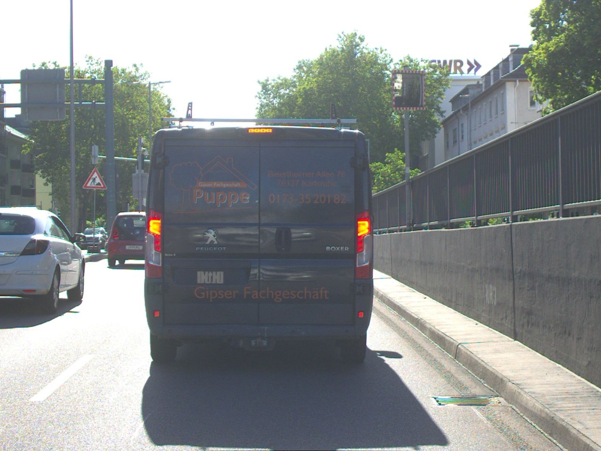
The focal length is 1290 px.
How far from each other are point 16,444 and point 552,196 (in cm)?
642

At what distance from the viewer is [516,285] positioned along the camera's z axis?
41.8ft

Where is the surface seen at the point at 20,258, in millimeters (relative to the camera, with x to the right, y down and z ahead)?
(-3572, 413, 16404)

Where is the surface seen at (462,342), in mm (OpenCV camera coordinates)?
(1599, 1152, 12750)

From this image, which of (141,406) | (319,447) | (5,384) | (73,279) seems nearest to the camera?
(319,447)

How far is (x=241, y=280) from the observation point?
36.0ft

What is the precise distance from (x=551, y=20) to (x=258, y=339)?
3347cm

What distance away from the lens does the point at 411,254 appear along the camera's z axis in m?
22.6

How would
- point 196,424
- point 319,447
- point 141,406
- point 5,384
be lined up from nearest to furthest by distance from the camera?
point 319,447
point 196,424
point 141,406
point 5,384

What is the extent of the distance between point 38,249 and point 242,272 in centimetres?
620

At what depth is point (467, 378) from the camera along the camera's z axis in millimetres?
11290

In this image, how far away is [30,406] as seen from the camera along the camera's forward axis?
31.5 ft

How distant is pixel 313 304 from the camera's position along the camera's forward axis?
11.0 m

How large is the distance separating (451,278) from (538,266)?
5975mm

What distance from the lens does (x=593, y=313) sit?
9.64m

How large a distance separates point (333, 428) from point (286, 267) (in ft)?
7.81

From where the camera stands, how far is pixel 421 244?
2115cm

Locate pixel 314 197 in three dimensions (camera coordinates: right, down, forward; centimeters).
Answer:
(12, -24, 1104)

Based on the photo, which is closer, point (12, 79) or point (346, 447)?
point (346, 447)

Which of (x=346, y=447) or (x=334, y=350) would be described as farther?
(x=334, y=350)

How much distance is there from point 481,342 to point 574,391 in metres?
3.23

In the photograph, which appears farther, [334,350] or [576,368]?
[334,350]

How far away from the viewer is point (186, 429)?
8.68m
